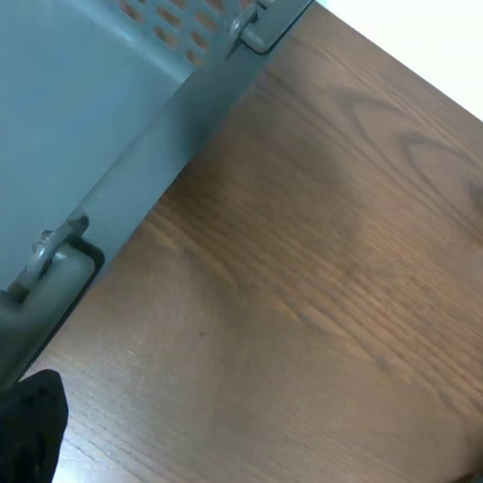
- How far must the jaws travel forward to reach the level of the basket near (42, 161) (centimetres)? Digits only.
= 30.2
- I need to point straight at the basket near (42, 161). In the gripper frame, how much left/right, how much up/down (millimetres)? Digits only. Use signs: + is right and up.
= -203, -32
